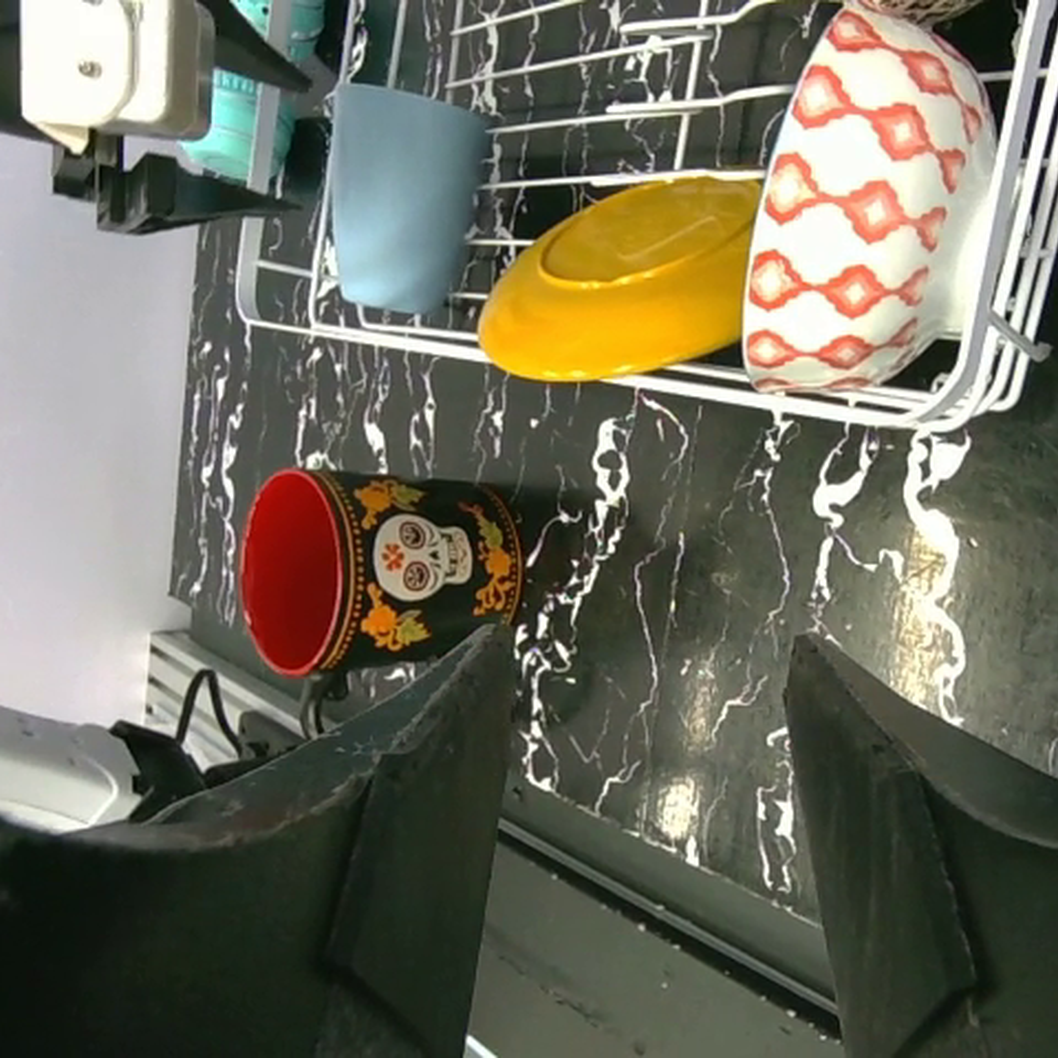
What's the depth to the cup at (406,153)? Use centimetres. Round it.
Approximately 43 cm
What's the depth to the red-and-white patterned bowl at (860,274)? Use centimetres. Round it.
Approximately 22 cm
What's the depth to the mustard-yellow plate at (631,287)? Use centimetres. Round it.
Approximately 29 cm
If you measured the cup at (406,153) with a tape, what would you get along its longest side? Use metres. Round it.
Approximately 0.11 m
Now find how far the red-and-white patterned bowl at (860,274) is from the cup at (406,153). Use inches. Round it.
Approximately 12 in
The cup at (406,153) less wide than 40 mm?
No
